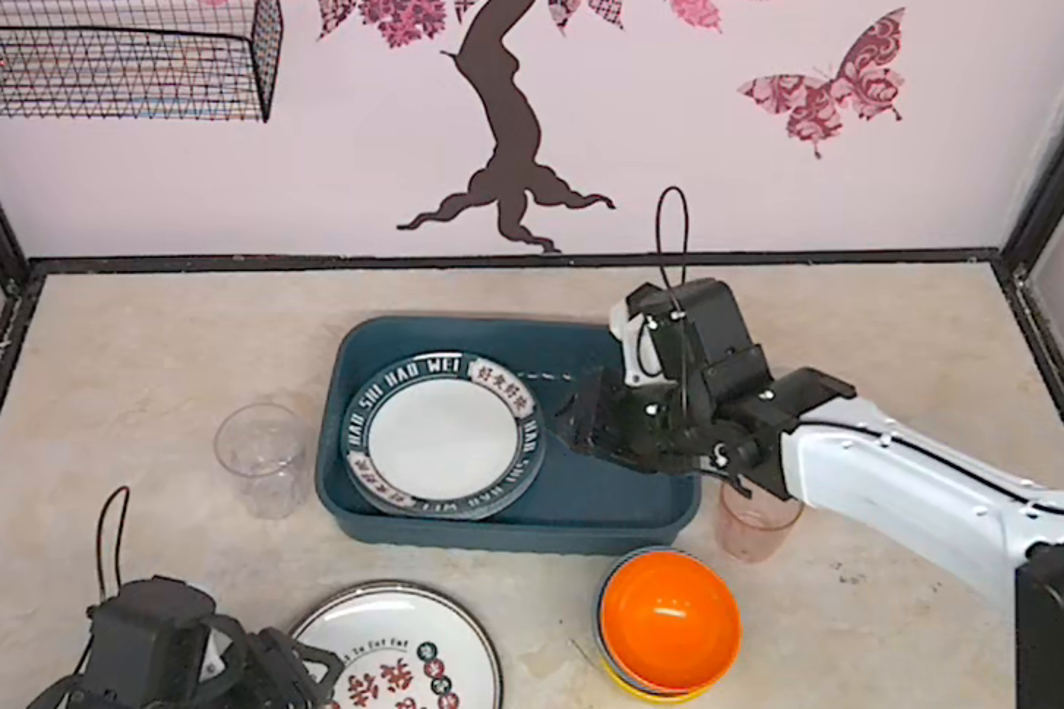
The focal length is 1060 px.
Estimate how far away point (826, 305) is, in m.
1.201
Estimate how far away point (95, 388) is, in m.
1.144
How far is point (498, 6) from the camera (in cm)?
104.4
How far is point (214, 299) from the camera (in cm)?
121.7
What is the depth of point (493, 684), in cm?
89.8
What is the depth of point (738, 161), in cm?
118.8
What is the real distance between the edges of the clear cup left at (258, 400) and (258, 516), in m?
0.112
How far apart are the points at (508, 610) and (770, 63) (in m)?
0.615
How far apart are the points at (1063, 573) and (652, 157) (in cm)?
78.3
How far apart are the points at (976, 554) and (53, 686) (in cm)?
50.4
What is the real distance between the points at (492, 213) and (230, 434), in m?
0.422
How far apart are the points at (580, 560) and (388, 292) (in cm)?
40.0
